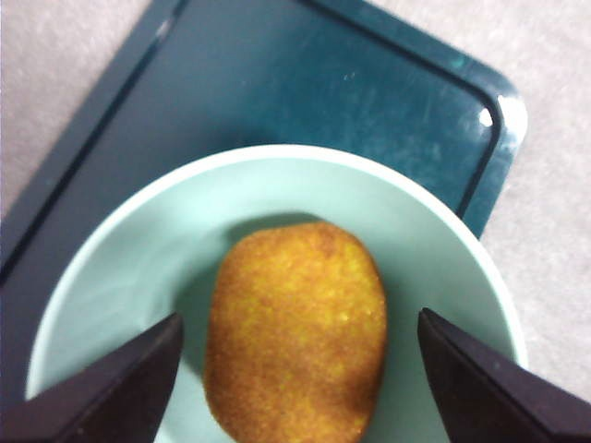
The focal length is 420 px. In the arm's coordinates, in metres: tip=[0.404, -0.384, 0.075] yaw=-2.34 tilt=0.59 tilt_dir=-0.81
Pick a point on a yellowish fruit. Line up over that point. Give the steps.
Yellowish fruit: at (295, 331)
Spot straight below the gripper: (305, 322)
Offset right in the image ≈ -0.003 m
Offset up in the image ≈ -0.003 m
Image right, in the arm's axes = (cos(yaw), sin(yaw)) = (cos(-2.34), sin(-2.34)) = (-0.696, -0.718)
Image up, in the arm's axes = (-sin(yaw), cos(yaw)) = (0.718, -0.696)
Move = offset right × image right + offset up × image up = -0.003 × (-0.696, -0.718) + (-0.003) × (0.718, -0.696) = (0.000, 0.004) m
New position = tip + move = (0.404, -0.384) + (0.000, 0.004) = (0.404, -0.380) m
Distance to move = √(0.000² + 0.004²) = 0.004 m
Lined up before the move (within 0.02 m)? 0.004 < 0.02, so yes
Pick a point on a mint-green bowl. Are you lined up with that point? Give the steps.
Mint-green bowl: at (138, 269)
Spot straight below the gripper: (305, 322)
Offset right in the image ≈ -0.049 m
Offset up in the image ≈ 0.015 m
Image right, in the arm's axes = (cos(yaw), sin(yaw)) = (cos(-2.34), sin(-2.34)) = (-0.696, -0.718)
Image up, in the arm's axes = (-sin(yaw), cos(yaw)) = (0.718, -0.696)
Move = offset right × image right + offset up × image up = -0.049 × (-0.696, -0.718) + 0.015 × (0.718, -0.696) = (0.045, 0.025) m
New position = tip + move = (0.404, -0.384) + (0.045, 0.025) = (0.449, -0.359) m
Distance to move = √(0.045² + 0.025²) = 0.051 m
Lined up (within 0.02 m)? 0.051 ≥ 0.02, so no
